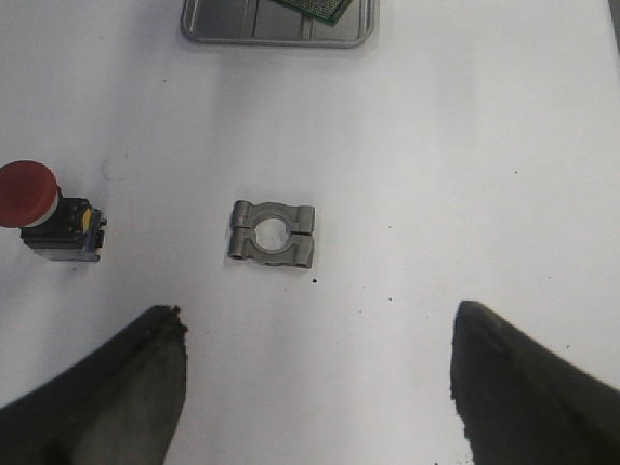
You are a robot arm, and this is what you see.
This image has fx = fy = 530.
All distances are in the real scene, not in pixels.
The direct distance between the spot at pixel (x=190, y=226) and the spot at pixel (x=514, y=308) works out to 21.1 cm.
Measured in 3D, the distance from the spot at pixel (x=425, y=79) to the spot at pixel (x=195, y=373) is 25.9 cm.
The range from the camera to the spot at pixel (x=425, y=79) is 38.8 cm.
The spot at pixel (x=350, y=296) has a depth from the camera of 33.2 cm.
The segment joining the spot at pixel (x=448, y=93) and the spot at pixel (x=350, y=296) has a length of 16.8 cm.
